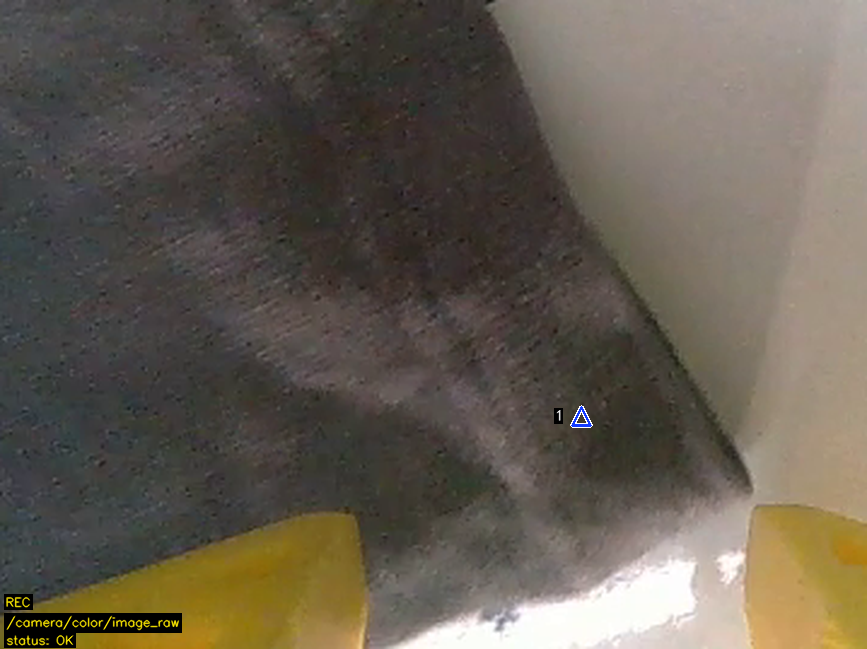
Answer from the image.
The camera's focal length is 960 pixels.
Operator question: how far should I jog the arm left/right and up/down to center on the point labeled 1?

0.1 inches right, 0.3 inches up

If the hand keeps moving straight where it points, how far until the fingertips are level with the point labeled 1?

0.5 inches

